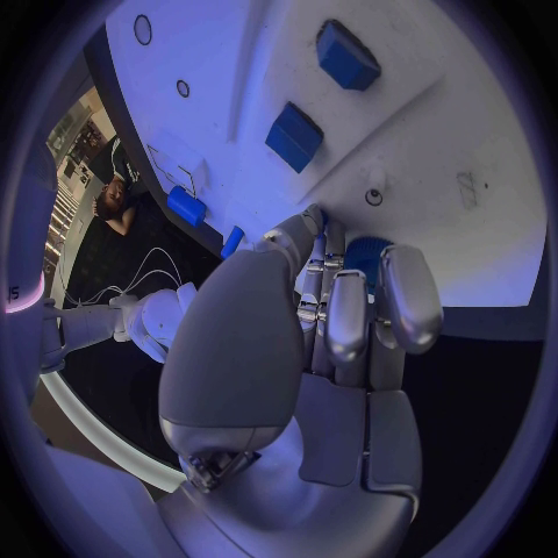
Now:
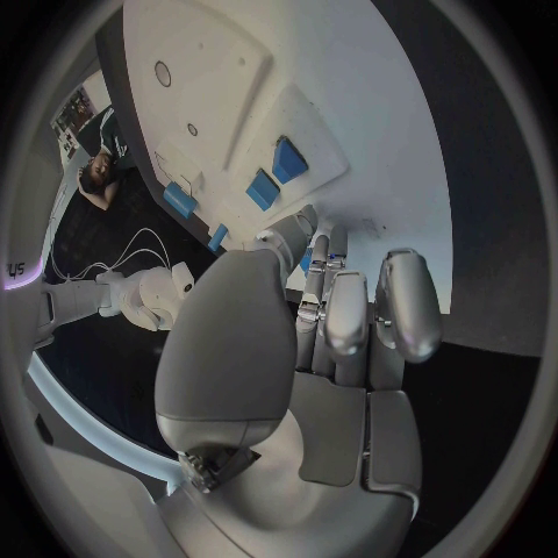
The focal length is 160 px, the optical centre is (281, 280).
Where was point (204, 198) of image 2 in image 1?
[212, 197]
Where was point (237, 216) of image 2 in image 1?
[255, 211]
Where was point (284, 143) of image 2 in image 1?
[332, 32]
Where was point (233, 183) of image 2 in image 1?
[245, 155]
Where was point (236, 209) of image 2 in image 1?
[253, 200]
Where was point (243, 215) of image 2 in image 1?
[263, 207]
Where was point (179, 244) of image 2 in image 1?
[198, 263]
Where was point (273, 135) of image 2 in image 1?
[309, 30]
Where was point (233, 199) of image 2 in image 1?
[247, 184]
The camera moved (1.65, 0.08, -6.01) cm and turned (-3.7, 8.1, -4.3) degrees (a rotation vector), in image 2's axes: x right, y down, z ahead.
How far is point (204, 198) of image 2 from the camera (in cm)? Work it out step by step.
In image 1: (212, 197)
Lens distortion: too large to triangulate
Depth ~ 22.2 cm
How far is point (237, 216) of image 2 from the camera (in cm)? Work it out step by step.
In image 1: (255, 211)
Lens distortion: too large to triangulate
Depth ~ 20.8 cm
